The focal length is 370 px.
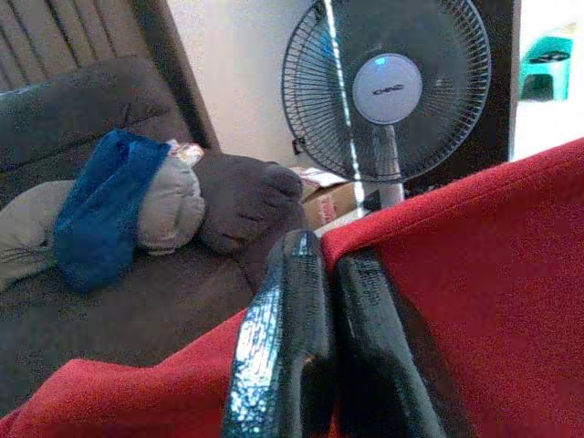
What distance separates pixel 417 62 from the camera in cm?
61.7

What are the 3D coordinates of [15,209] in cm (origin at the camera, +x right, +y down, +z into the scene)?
(-71.2, -2.5, 93.4)

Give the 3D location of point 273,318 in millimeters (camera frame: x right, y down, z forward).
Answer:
(-4, 17, 62)

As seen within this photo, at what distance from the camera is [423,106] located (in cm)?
63.3

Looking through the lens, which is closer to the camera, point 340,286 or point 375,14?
point 340,286

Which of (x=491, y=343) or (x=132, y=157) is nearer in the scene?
(x=491, y=343)

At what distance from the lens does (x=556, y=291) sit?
97mm

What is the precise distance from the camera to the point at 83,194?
85.5 centimetres

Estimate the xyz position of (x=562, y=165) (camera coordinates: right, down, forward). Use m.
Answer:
(0.060, -0.012, 0.084)

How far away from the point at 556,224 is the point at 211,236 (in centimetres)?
81.4

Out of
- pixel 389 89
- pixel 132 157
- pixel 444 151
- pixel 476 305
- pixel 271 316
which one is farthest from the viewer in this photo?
pixel 132 157

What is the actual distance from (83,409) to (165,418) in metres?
0.020

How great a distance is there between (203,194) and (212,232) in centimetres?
11.6

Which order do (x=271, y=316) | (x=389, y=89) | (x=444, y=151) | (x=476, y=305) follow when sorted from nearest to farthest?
(x=271, y=316) → (x=476, y=305) → (x=389, y=89) → (x=444, y=151)

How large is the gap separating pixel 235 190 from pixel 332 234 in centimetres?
81.5

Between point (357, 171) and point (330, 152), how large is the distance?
0.192ft

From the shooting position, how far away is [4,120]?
1.043 metres

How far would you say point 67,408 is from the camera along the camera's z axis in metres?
0.090

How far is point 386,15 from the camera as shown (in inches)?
23.66

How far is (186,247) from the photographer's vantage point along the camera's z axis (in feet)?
3.003

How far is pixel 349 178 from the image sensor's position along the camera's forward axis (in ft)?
2.252

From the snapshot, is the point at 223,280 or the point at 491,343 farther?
the point at 223,280

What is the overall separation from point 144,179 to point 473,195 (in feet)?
2.848
